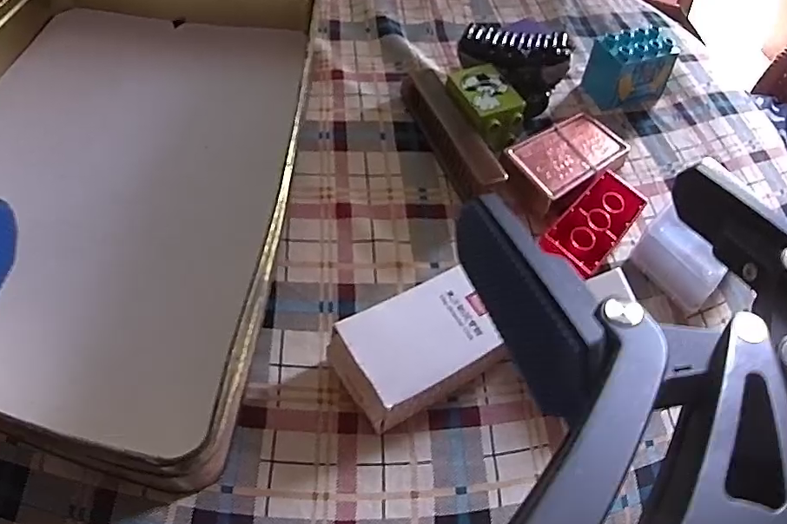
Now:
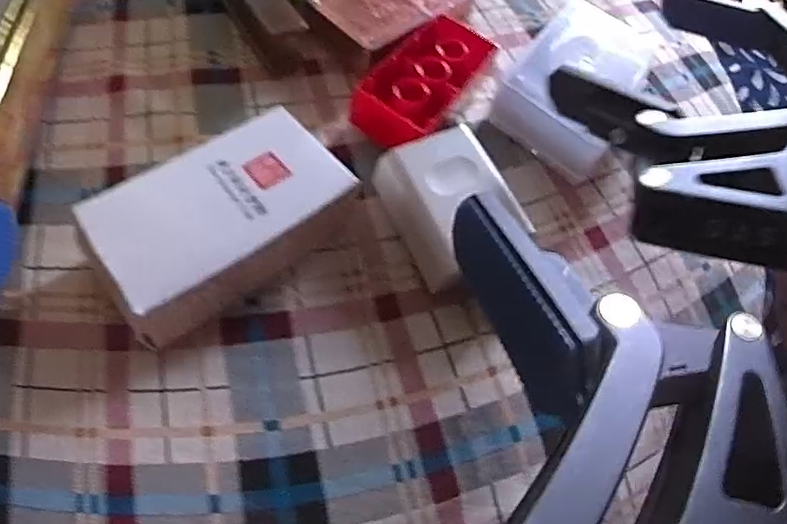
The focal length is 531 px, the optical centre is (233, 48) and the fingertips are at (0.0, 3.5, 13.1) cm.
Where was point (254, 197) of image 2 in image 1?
[473, 322]
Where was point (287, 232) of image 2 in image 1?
[494, 350]
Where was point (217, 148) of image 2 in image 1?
[445, 281]
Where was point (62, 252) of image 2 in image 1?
[302, 353]
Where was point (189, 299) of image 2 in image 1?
[421, 397]
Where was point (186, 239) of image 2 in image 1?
[421, 352]
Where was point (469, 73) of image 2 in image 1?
[624, 223]
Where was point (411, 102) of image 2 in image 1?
[582, 247]
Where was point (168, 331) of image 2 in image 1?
[394, 420]
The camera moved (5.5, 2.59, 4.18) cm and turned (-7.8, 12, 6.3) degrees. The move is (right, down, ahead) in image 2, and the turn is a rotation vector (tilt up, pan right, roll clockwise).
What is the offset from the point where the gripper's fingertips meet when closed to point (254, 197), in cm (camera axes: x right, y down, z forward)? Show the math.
Match in image 1: (473, 322)
Lens distortion: too large to triangulate
Depth by eye: about 14.8 cm
Right of the camera = (x - centre x) * depth / focal length = (254 - 233) * 14.8 / 531 = 0.6 cm
Down from the camera = (y - centre y) * depth / focal length = (197 - 48) * 14.8 / 531 = 4.2 cm
From the fingertips = (right, down, depth) - fingertips = (0.6, 4.2, 14.8) - (0.0, 3.5, 13.1) = (0.6, 0.7, 1.7) cm
Between the fingers? maybe
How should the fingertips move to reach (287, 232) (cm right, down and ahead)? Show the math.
Match in image 1: (494, 350)
Lens distortion: too large to triangulate
Depth by eye: about 14.1 cm
Right of the camera: about 1.5 cm
Down from the camera: about 5.1 cm
From the fingertips = (right, down, depth) - fingertips = (1.5, 5.1, 14.1) - (0.0, 3.5, 13.1) = (1.5, 1.6, 1.0) cm
Between the fingers? no
